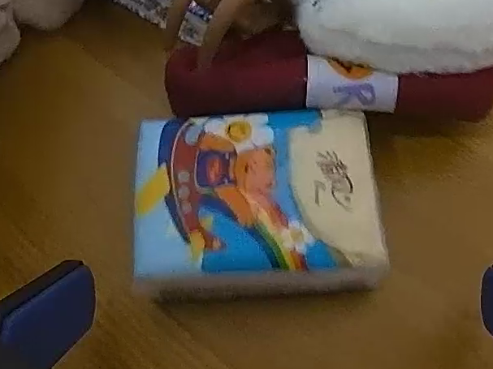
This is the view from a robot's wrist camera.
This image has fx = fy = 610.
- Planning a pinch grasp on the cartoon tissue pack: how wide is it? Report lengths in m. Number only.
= 0.065
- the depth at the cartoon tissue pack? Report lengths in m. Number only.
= 0.159
